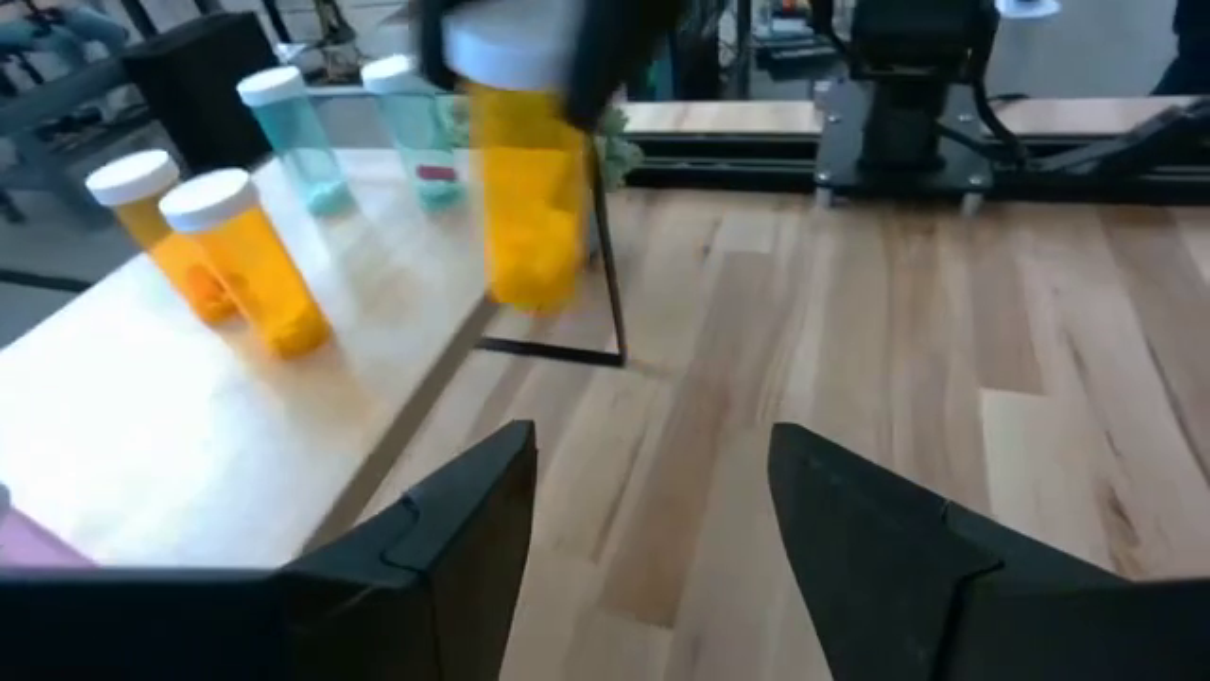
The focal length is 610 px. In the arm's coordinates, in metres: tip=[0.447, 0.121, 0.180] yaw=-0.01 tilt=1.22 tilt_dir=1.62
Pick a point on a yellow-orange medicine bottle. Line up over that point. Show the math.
Yellow-orange medicine bottle: pixel (212, 209)
Spot straight below the gripper: below the image
Gap right in the image ≈ -0.126 m
Gap up in the image ≈ 0.091 m
Image right, in the arm's axes = (cos(yaw), sin(yaw)) = (cos(-0.01), sin(-0.01)) = (1.000, -0.010)
Image up, in the arm's axes = (-sin(yaw), cos(yaw)) = (0.010, 1.000)
Move = gap right * image right + gap up * image up = -0.126 * (1.000, -0.010) + 0.091 * (0.010, 1.000) = (-0.125, 0.092) m
Goal = tip + move = (0.447, 0.121) + (-0.125, 0.092) = (0.322, 0.213) m
Length of the move = sqrt((-0.125)^2 + 0.092^2) = 0.155 m
Lined up before the move (within 0.02 m)? 0.155 >= 0.02, so no
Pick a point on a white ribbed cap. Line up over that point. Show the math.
White ribbed cap: pixel (271, 86)
Spot straight below the gripper: below the image
Gap right in the image ≈ -0.154 m
Gap up in the image ≈ 0.201 m
Image right, in the arm's axes = (cos(yaw), sin(yaw)) = (cos(-0.01), sin(-0.01)) = (1.000, -0.010)
Image up, in the arm's axes = (-sin(yaw), cos(yaw)) = (0.010, 1.000)
Move = gap right * image right + gap up * image up = -0.154 * (1.000, -0.010) + 0.201 * (0.010, 1.000) = (-0.152, 0.203) m
Goal = tip + move = (0.447, 0.121) + (-0.152, 0.203) = (0.295, 0.324) m
Length of the move = sqrt((-0.152)^2 + 0.203^2) = 0.254 m
Lined up before the move (within 0.02 m)? 0.254 >= 0.02, so no
